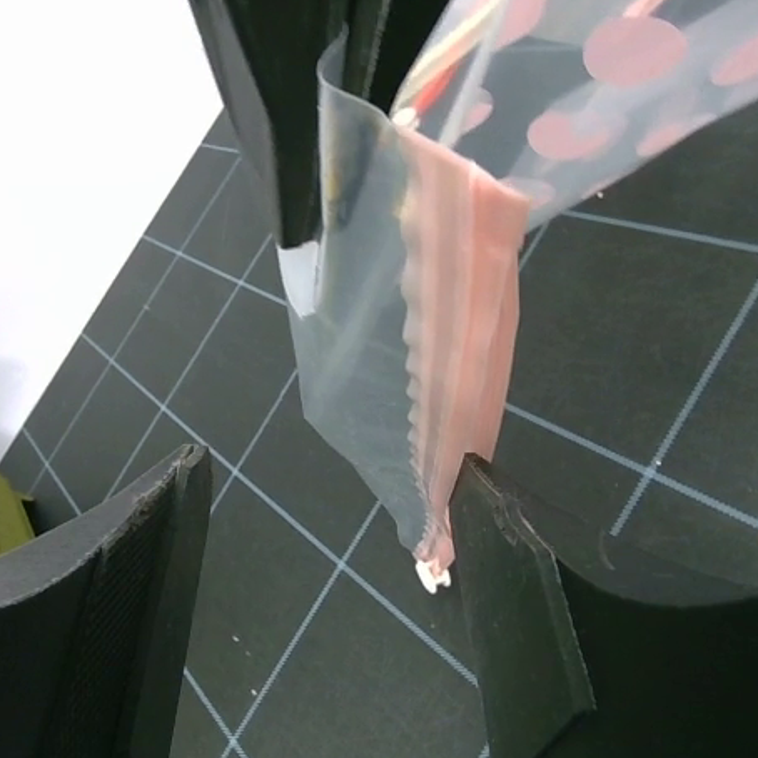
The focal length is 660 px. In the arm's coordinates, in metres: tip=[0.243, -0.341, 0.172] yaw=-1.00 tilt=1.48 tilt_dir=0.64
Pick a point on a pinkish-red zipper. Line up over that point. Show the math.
Pinkish-red zipper: pixel (461, 303)
Going straight down, the gripper lands at: (573, 611)
Gap right in the image ≈ 0.055 m, ignoring height (the point only appears left of the landing spot because of the viewpoint)
Gap up in the image ≈ -0.007 m, ignoring height (the point only appears above the landing spot because of the viewpoint)
Image right, in the arm's axes = (cos(yaw), sin(yaw)) = (cos(-1.00), sin(-1.00)) = (0.540, -0.841)
Image up, in the arm's axes = (-sin(yaw), cos(yaw)) = (0.841, 0.540)
Move = gap right × image right + gap up × image up = 0.055 × (0.540, -0.841) + (-0.007) × (0.841, 0.540) = (0.024, -0.050) m
New position = tip + move = (0.243, -0.341) + (0.024, -0.050) = (0.267, -0.391) m
Length of the move = √(0.024² + (-0.050)²) = 0.055 m
Lined up before the move (within 0.02 m)? 0.055 ≥ 0.02, so no
